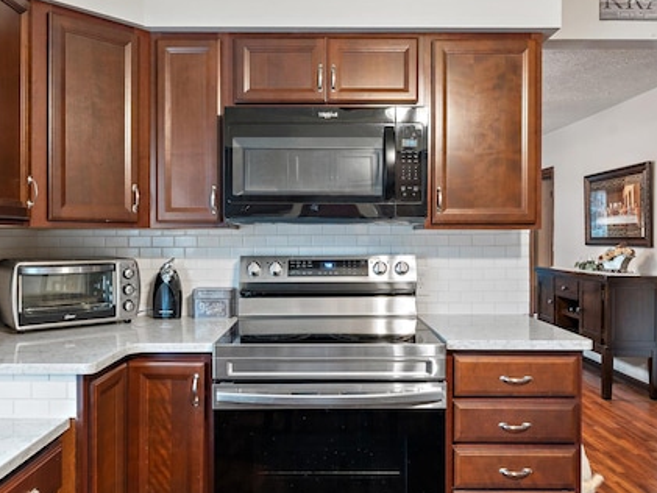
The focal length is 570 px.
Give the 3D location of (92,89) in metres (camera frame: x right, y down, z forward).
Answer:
(-0.87, -0.58, 2.09)

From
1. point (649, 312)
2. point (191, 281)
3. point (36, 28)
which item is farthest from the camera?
point (649, 312)

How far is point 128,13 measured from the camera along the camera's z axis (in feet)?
7.04

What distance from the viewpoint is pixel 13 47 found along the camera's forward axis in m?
1.86

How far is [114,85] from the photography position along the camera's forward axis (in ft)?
7.08

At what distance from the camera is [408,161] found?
2205 millimetres

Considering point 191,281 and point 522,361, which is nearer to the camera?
point 522,361

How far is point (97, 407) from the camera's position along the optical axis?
5.64 feet

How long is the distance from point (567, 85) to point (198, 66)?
3312 millimetres

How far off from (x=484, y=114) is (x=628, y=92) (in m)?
3.26

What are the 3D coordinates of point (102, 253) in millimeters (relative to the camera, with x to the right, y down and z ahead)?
(-1026, 31, 2590)

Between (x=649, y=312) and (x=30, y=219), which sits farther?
(x=649, y=312)

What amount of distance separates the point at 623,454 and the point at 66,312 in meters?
3.16

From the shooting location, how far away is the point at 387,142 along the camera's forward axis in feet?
7.19

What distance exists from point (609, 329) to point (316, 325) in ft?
10.1

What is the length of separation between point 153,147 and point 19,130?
1.61 ft

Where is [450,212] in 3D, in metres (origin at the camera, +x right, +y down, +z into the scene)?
(0.48, -0.13, 2.26)

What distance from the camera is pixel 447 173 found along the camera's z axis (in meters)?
2.27

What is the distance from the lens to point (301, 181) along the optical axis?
7.24 ft

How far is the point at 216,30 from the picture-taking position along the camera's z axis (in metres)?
2.23

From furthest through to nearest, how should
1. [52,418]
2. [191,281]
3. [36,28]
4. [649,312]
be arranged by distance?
[649,312] → [191,281] → [36,28] → [52,418]

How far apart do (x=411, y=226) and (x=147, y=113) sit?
122cm

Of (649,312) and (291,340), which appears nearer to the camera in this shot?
(291,340)
